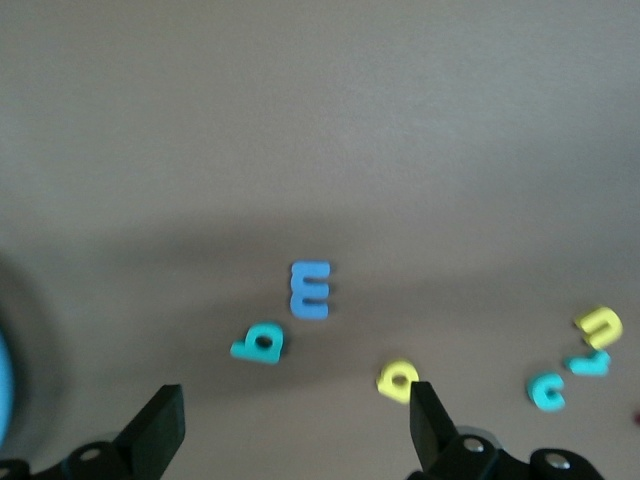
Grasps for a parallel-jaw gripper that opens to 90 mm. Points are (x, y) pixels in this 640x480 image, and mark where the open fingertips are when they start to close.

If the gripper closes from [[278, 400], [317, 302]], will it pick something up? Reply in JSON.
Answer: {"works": false, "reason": "misses"}

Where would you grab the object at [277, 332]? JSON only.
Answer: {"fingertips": [[253, 370], [264, 305]]}

